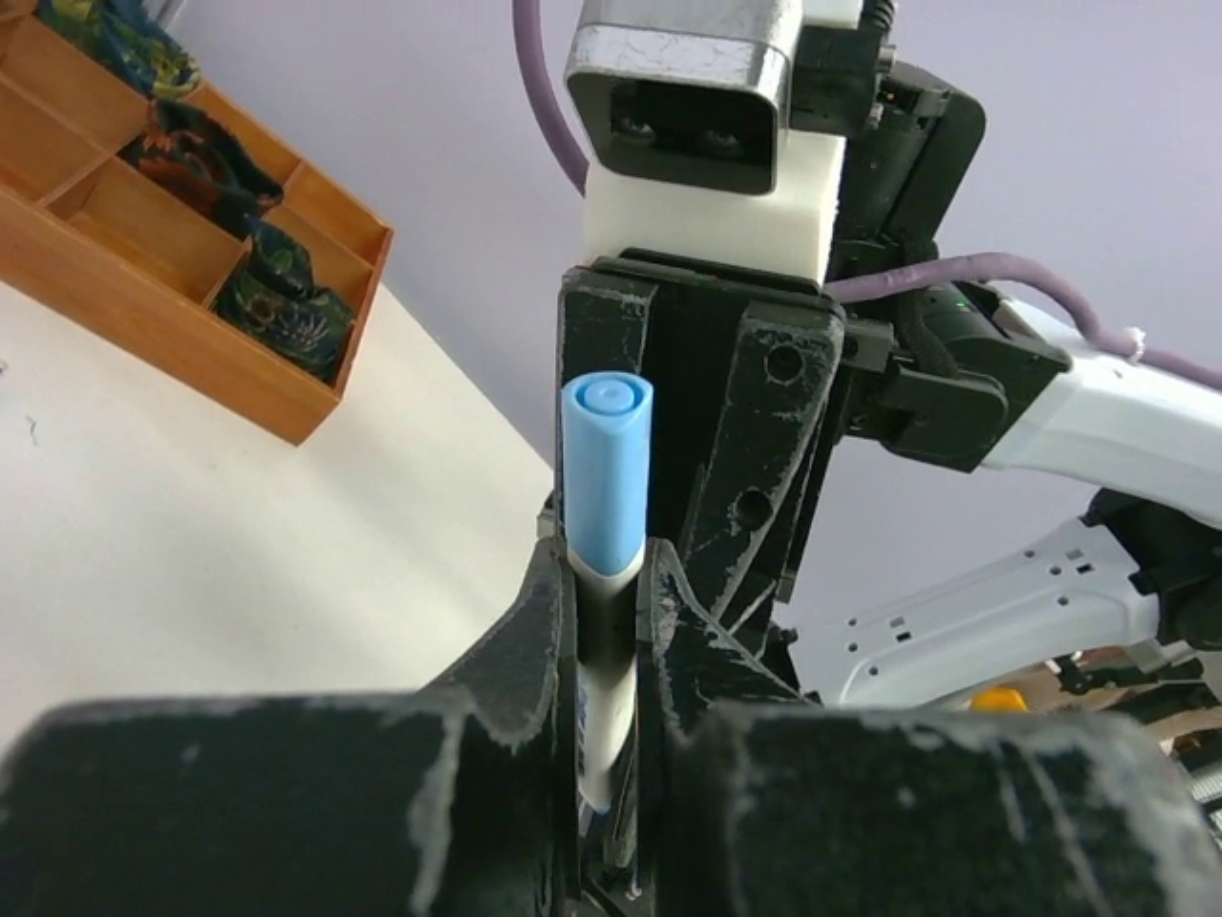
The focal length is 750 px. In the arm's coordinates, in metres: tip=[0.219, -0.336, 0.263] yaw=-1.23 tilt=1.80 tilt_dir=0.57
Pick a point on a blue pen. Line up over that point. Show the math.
Blue pen: at (604, 405)
Where the gripper would land: below the picture
Offset right in the picture ~ -0.035 m
Offset up in the picture ~ -0.031 m, ignoring height (the point only appears above the landing spot because of the viewpoint)
Picture right, in the arm's axes = (cos(yaw), sin(yaw)) = (cos(-1.23), sin(-1.23)) = (0.334, -0.942)
Picture up, in the arm's axes = (-sin(yaw), cos(yaw)) = (0.942, 0.334)
Move = offset right * picture right + offset up * picture up = -0.035 * (0.334, -0.942) + (-0.031) * (0.942, 0.334) = (-0.041, 0.023) m
Target = tip + move = (0.219, -0.336) + (-0.041, 0.023) = (0.178, -0.313) m
Length of the move = sqrt((-0.041)**2 + 0.023**2) = 0.047 m
Lined up already (within 0.02 m)? 0.047 >= 0.02, so no
